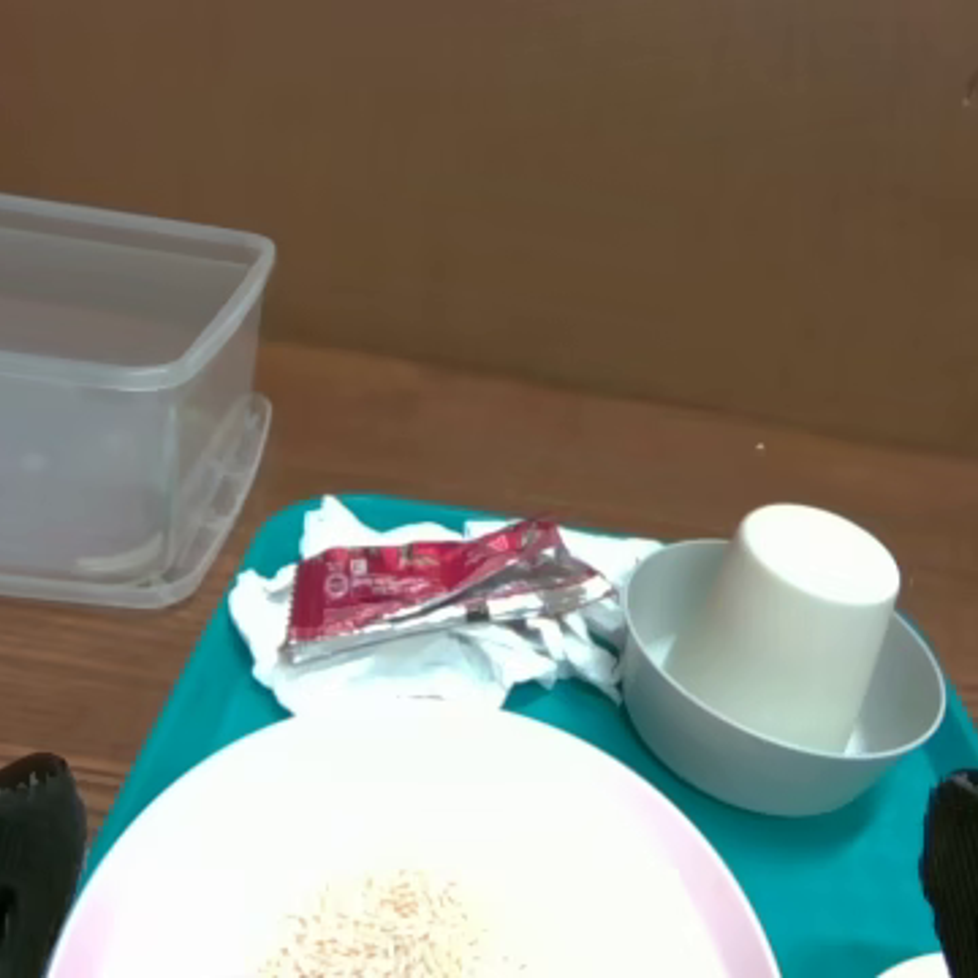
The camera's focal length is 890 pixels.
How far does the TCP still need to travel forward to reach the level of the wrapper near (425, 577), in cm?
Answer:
21.7 cm
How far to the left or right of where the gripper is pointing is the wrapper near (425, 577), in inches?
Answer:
left 1.2 in
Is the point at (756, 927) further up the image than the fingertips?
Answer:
no
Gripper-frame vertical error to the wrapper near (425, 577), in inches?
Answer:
down 4.1 in
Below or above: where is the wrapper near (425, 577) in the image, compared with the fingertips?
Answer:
above
